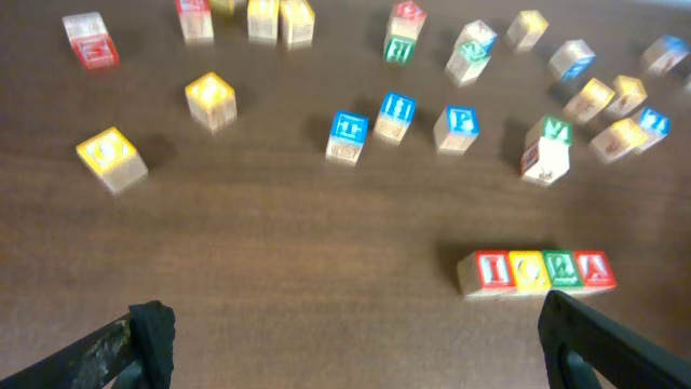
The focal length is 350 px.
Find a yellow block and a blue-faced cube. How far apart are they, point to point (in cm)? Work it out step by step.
Yellow block: at (106, 150), depth: about 25.7 cm
Blue-faced cube: at (457, 128), depth: about 33.3 cm
Offset across the image: about 28.4 cm
Depth offset = 33.3 - 25.7 = 7.6 cm
Straight-line distance = sqrt(offset across the image^2 + depth offset^2) = sqrt(28.4^2 + 7.6^2) = 29.4 cm
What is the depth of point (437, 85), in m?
0.401
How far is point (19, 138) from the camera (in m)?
0.281
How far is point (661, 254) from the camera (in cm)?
34.6
